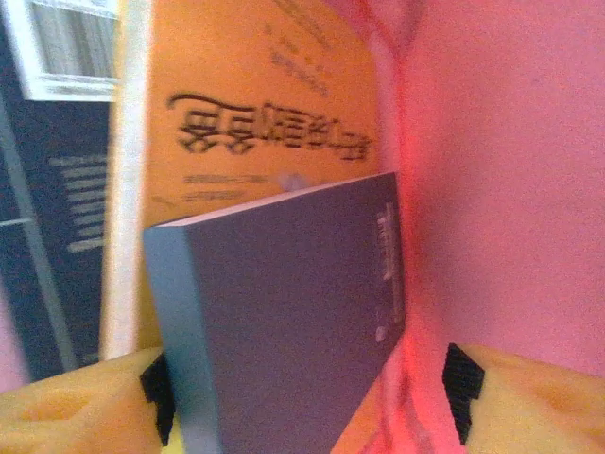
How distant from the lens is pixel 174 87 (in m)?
0.10

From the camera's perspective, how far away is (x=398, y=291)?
17.4cm

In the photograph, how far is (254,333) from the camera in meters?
0.09

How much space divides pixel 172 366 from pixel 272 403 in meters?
0.03

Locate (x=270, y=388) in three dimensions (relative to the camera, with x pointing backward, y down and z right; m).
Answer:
(-0.093, 0.041, -0.009)

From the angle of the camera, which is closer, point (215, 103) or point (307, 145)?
point (215, 103)

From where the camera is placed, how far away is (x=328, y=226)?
0.386 ft

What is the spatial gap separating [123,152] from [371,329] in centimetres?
11.0

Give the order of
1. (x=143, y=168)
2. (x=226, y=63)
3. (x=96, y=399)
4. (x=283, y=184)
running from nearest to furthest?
(x=96, y=399) → (x=143, y=168) → (x=226, y=63) → (x=283, y=184)

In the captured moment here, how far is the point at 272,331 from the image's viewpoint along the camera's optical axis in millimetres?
92

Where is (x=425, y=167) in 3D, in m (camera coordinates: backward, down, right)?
(-0.209, -0.034, 0.068)

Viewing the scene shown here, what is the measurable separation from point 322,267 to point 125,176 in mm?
60

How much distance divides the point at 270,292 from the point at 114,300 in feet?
0.12

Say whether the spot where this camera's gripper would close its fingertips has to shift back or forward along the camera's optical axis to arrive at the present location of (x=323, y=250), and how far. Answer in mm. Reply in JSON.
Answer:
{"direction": "forward", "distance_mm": 21}

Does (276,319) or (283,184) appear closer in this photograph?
(276,319)

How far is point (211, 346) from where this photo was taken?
76 millimetres

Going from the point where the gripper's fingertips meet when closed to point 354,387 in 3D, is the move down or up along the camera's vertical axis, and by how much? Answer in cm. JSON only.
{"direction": "down", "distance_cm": 2.4}

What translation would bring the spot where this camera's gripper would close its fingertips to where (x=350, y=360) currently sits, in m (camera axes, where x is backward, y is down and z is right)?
(-0.037, 0.013, 0.014)

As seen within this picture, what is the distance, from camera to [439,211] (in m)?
0.21

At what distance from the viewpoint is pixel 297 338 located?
102 mm

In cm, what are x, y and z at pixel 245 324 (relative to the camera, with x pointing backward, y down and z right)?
(-8.4, 2.2, -1.4)

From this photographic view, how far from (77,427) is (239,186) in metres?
0.07

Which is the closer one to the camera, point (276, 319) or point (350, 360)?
point (276, 319)

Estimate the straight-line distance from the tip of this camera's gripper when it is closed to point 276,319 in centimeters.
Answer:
1.4

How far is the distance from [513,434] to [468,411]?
0.058ft

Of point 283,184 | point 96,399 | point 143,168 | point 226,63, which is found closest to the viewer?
point 96,399

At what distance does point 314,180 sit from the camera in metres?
0.14
